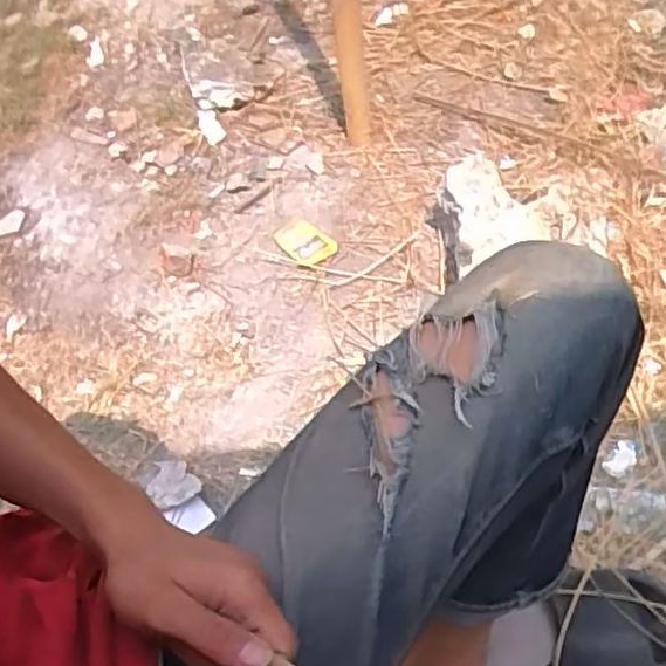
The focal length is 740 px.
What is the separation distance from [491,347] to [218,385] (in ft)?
2.198

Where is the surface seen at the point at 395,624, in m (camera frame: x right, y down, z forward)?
(0.038, 0.178, 0.454)

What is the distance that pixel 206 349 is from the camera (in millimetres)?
1103

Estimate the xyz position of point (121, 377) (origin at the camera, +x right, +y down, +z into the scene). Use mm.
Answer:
(-303, 64, 1072)

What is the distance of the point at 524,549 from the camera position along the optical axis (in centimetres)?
57.2

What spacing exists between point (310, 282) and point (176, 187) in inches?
12.84

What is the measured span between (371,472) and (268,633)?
4.29 inches

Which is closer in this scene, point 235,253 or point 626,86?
point 235,253

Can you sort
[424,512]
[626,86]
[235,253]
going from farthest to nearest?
[626,86]
[235,253]
[424,512]

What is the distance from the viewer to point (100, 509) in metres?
0.448

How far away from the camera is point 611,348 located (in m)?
0.447

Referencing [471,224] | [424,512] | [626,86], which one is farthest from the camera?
[626,86]

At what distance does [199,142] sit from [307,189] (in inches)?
9.38

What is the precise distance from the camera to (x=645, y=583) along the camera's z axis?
0.775 meters

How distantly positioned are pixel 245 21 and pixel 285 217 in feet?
1.835

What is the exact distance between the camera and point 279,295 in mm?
1159

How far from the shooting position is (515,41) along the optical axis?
145.1 centimetres

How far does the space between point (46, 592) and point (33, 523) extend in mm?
88

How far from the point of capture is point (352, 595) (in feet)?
1.503

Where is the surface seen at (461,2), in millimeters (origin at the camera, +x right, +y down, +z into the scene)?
(263, -676, 1503)

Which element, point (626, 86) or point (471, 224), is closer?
point (471, 224)

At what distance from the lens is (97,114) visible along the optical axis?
1.425 m
